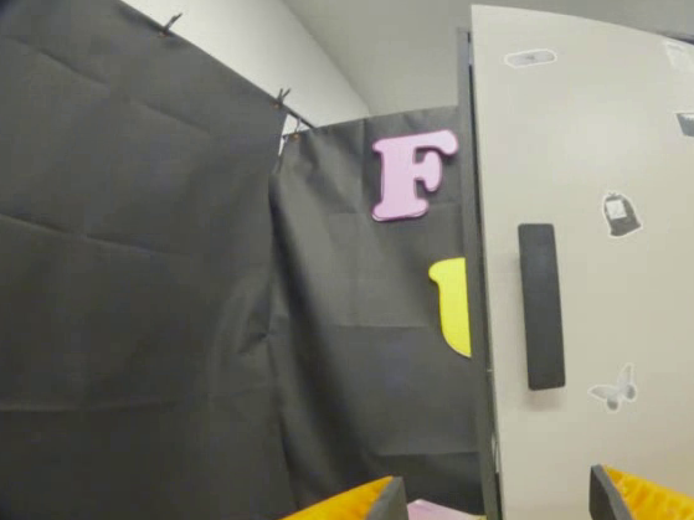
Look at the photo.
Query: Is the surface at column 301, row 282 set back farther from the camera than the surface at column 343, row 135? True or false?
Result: false
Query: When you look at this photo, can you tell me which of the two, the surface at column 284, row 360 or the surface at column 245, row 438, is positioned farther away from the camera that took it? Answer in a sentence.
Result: Of the surface at column 284, row 360 and the surface at column 245, row 438, the more distant from the viewpoint is the surface at column 284, row 360.
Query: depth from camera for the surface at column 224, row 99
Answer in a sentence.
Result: In this image, the depth of the surface at column 224, row 99 is roughly 1.23m.
